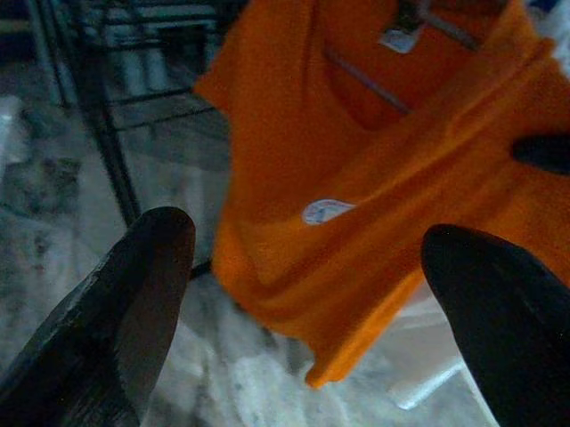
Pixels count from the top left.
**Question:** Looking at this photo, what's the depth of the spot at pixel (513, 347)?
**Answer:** 6.6 cm.

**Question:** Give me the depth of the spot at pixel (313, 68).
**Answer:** 31.8 cm.

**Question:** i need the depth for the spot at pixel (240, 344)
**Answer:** 77.8 cm.

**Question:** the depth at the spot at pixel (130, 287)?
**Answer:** 6.3 cm.

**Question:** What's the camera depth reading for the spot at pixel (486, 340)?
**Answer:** 7.4 cm.

